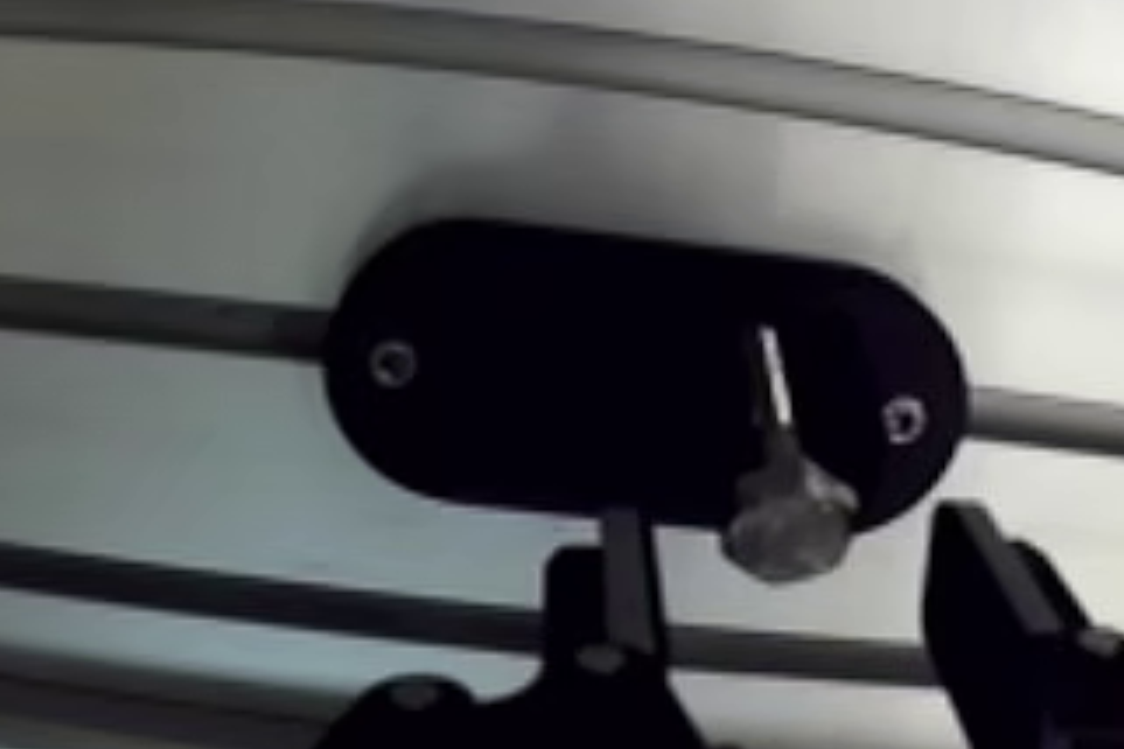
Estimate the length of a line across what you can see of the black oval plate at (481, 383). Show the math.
True size ≈ 10.4 cm
Edge pixels: (324, 345), (968, 413)
Size in pixels = √((968 − 324)² + (413 − 345)²) = 648 px
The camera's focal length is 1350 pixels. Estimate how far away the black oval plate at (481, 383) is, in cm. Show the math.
Depth = focal length × true size / size in pixels = 1350 × 10.4 / 648 = 21.7 cm
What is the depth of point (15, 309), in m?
0.22
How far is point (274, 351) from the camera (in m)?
0.22
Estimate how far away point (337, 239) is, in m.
0.21
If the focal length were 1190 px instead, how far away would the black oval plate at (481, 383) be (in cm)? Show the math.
Depth = focal length × true size / size in pixels = 1190 × 10.4 / 648 = 19.1 cm
